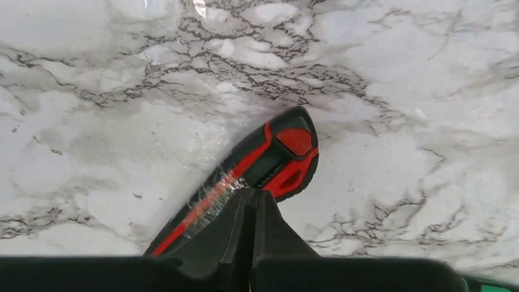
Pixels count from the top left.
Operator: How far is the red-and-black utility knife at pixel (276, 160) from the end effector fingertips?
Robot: 3.7 cm
